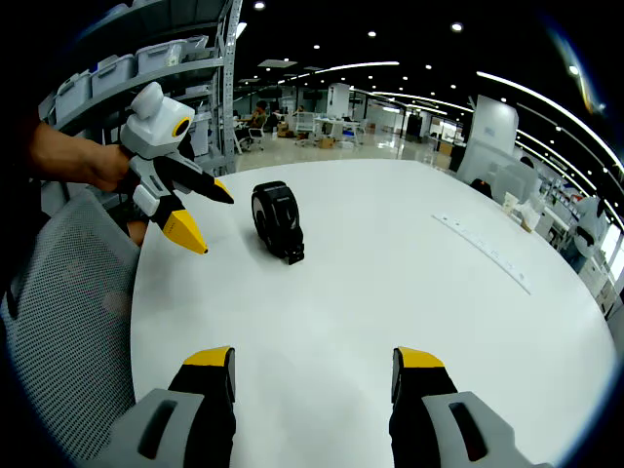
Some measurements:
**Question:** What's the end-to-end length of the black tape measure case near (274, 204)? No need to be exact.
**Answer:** 0.10 m

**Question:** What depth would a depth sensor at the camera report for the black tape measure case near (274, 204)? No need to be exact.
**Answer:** 0.24 m

